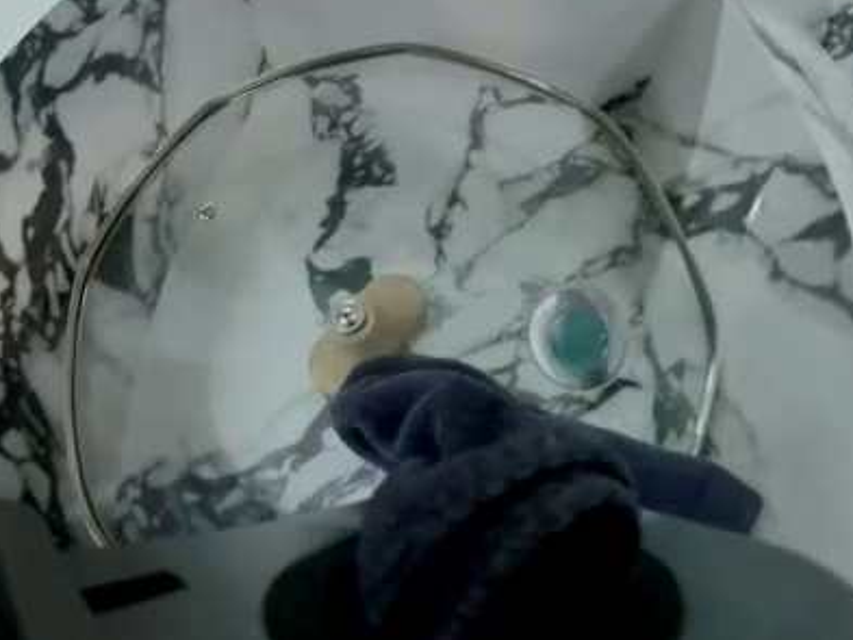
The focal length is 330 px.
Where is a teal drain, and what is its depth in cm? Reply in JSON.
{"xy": [571, 335], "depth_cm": 18.0}
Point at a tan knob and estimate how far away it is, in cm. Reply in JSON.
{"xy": [361, 326], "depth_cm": 16.7}
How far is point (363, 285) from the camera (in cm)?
18.4
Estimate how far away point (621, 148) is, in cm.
22.4
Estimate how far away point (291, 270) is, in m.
0.183
